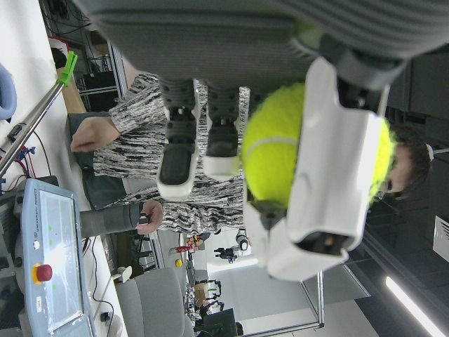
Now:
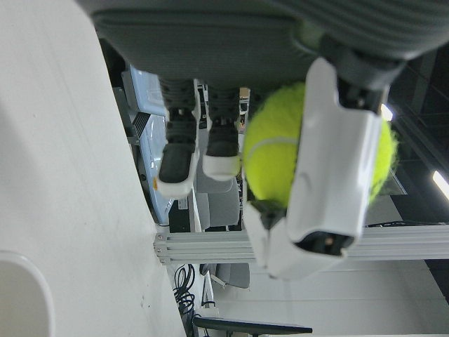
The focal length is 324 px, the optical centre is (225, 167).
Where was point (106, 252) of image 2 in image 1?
out of view
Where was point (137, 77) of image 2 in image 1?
[35, 317]
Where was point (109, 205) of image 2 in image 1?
out of view
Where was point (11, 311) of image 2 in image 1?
out of view
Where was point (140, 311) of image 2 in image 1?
out of view
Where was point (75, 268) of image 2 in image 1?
out of view
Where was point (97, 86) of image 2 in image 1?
out of view
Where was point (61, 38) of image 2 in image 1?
out of view
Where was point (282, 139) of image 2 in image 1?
moved
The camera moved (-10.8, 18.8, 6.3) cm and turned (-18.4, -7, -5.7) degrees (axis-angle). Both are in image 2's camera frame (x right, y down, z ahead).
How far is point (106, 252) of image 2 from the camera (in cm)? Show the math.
Same point in image 1: out of view, so can't triangulate
Estimated depth ≈ 44.5 cm
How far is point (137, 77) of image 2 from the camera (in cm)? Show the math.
Same point in image 1: (35, 317)
Lens distortion: small
Without the rotation = (35, 317) rotated by (18.4, 7, 5.7) degrees = (90, 184)
Shift in y = 184 - 77 = 107 px
Pixels from centre = 184 - 167 = 17 px
Depth = (focal length · move down - pixels from centre · move ahead) / shift = (324 · 18.8 - 17 · 6.3) / 107 = (6091.2 - 107.1) / 107 = 5984.1 / 107 = 55.9 cm
